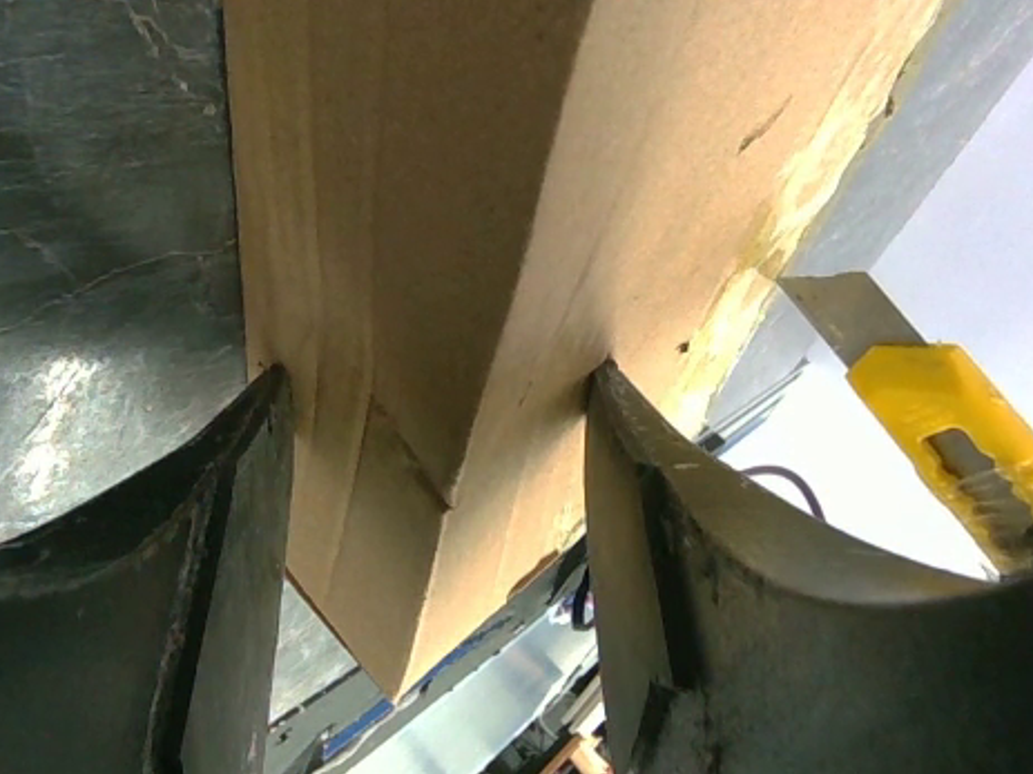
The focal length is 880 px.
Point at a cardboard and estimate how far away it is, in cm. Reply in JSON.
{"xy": [578, 5], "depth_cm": 6.4}
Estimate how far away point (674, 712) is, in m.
0.080
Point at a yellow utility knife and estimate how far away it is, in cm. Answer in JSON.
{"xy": [980, 458], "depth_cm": 15.1}
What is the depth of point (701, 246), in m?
0.123
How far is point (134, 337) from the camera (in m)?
0.127
